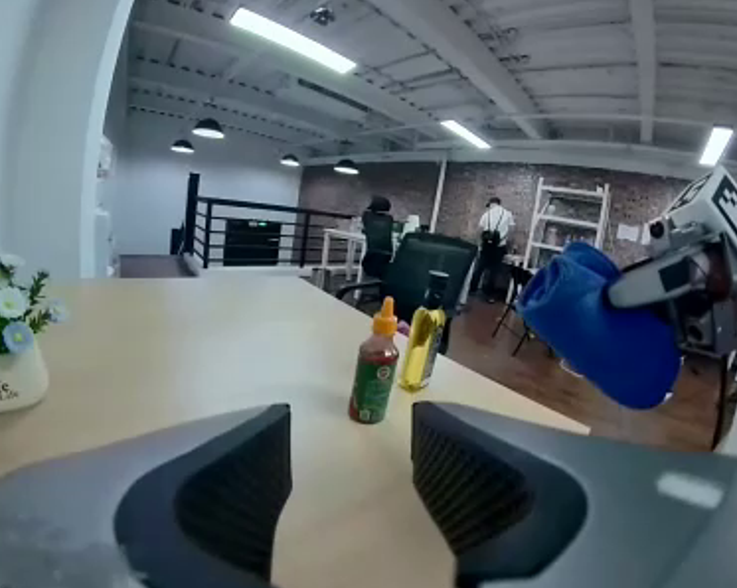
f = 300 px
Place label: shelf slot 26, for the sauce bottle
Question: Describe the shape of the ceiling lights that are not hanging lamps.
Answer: They are long, narrow rectangles.

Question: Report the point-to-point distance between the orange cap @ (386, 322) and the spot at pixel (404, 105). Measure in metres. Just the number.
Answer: 4.64

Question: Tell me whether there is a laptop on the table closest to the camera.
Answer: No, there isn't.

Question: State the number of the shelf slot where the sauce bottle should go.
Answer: The sauce bottle should go in shelf slot 26.

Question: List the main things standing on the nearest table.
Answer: Two bottles and a white pot of flowers

